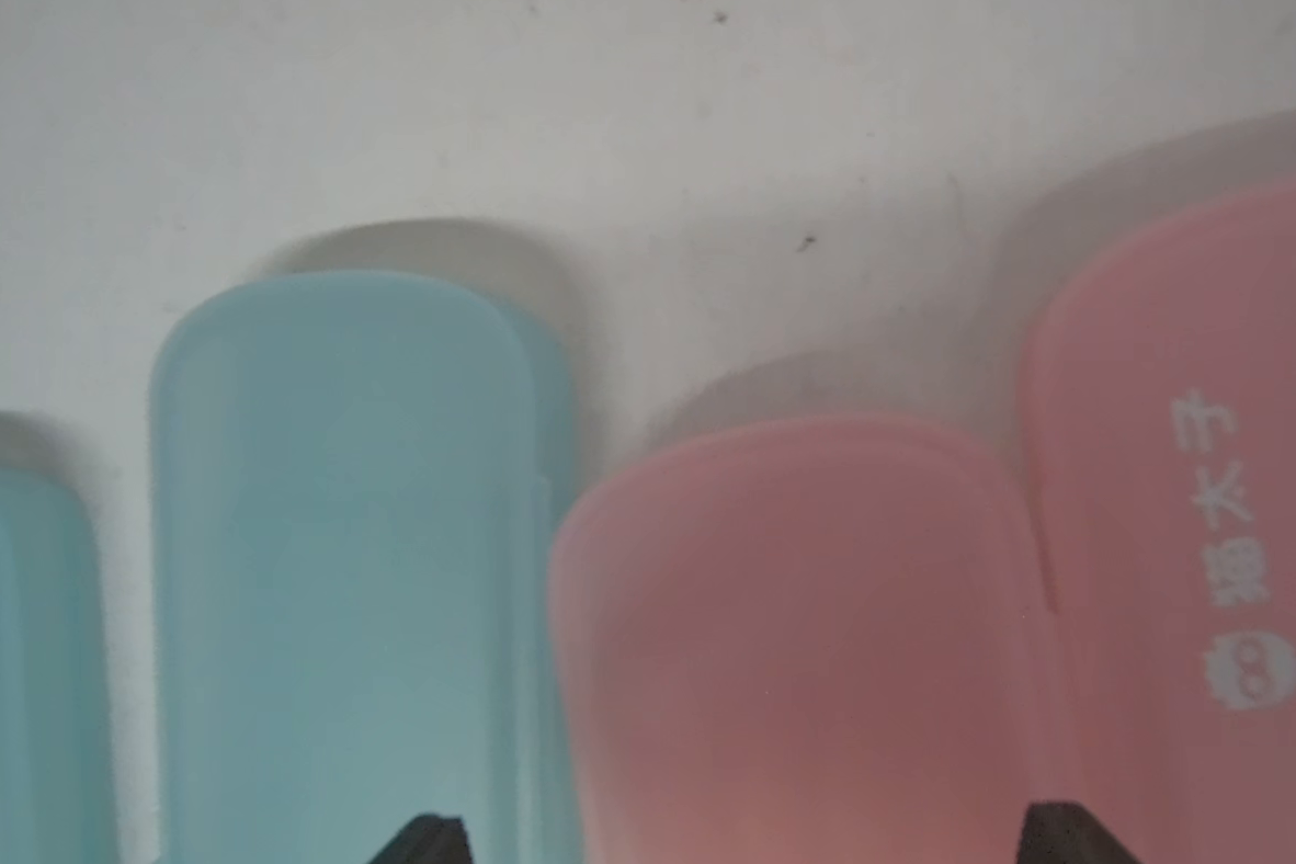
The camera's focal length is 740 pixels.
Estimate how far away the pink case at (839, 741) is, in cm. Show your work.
Real size ≈ 7.7 cm
Opposite edges: (579, 779), (1063, 710)
Apparent size = √((1063 − 579)² + (779 − 710)²) = 489 px
Depth = focal length × real size ÷ apparent size = 740 × 7.7 ÷ 489 = 11.7 cm
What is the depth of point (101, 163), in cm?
15.3
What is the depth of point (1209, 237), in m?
0.106
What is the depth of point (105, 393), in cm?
15.4
